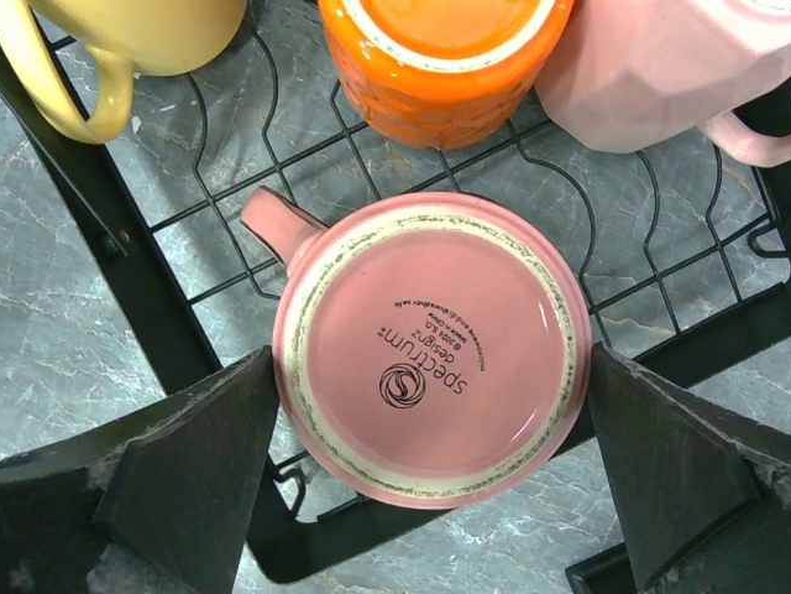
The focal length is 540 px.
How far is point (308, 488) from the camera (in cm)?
28.4
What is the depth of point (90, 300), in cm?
26.9
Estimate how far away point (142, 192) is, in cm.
26.6
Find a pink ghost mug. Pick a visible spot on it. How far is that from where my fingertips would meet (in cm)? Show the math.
Where the fingertips would meet: at (432, 359), depth ≈ 15.0 cm
Pink ghost mug: at (431, 327), depth ≈ 13.9 cm
Forward = object depth − fingertip depth = 13.9 − 15.0 = -1.1 cm
Right of the fingertips ≈ 0.0 cm
Down from the fingertips ≈ -0.9 cm
Distance = √(forward² + right² + down²) = √((-1.1)² + 0.0² + (-0.9)²) = 1.4 cm
